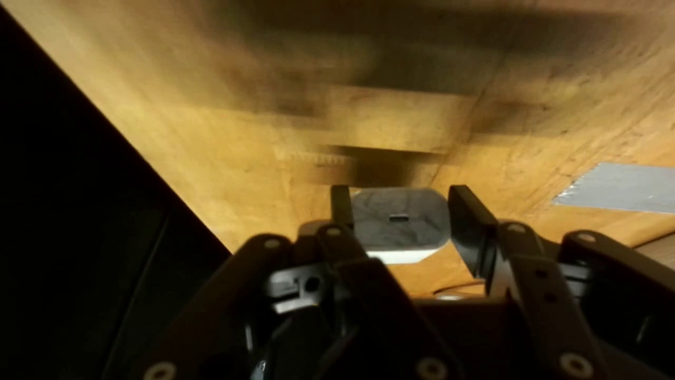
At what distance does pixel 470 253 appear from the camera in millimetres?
144

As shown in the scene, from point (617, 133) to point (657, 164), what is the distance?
0.036 m

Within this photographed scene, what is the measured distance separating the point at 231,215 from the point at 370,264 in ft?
0.627

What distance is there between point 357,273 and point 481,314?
0.030 m

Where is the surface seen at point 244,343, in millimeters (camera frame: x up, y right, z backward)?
(-34, -21, -86)

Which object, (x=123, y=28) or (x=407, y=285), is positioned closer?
(x=123, y=28)

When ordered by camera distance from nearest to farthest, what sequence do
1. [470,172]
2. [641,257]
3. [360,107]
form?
1. [641,257]
2. [360,107]
3. [470,172]

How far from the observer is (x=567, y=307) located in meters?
0.082

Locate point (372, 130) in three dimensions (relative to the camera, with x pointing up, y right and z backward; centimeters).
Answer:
(2.5, 1.4, -15.7)

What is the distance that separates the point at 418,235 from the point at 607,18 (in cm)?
9.0

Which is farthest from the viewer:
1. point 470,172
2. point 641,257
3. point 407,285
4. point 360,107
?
point 407,285

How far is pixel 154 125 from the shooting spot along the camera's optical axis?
169 mm

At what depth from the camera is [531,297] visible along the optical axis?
86mm

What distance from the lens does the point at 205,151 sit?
0.187 m

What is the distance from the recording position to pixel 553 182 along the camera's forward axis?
0.184m

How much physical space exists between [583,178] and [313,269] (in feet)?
0.454

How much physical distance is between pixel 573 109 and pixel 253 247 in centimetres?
11.7

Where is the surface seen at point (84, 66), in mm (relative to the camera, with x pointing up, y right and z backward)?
(44, -90, -137)

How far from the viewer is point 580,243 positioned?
11.6 cm

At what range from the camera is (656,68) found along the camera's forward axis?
0.375ft

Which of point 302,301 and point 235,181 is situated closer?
point 302,301

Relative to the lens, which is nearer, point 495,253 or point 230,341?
point 230,341

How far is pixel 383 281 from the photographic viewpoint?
93 mm
